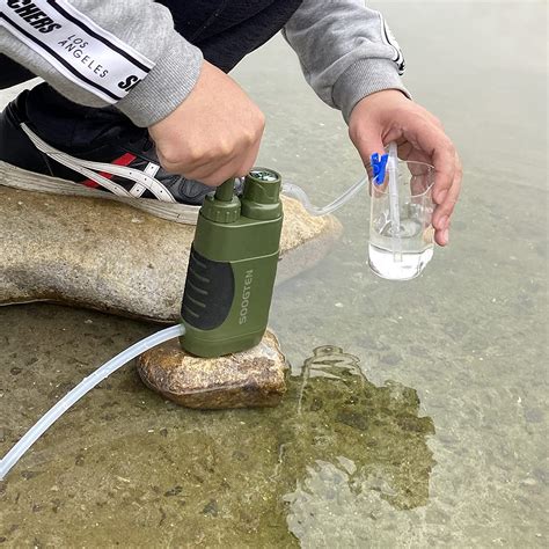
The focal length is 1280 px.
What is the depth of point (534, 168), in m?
1.644
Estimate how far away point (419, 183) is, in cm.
118.1
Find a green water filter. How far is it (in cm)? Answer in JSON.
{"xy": [232, 268], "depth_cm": 107.4}
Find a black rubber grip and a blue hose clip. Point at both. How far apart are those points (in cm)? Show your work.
Black rubber grip: at (206, 292), depth ~ 108.4 cm
Blue hose clip: at (379, 167), depth ~ 111.5 cm
Gap in the image plane ~ 18.4 cm
Depth gap = 111.5 - 108.4 = 3.1 cm
Straight-line distance = sqrt(gap in the image plane**2 + depth gap**2) = sqrt(18.4**2 + 3.1**2) = 18.7 cm
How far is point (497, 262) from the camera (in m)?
1.403
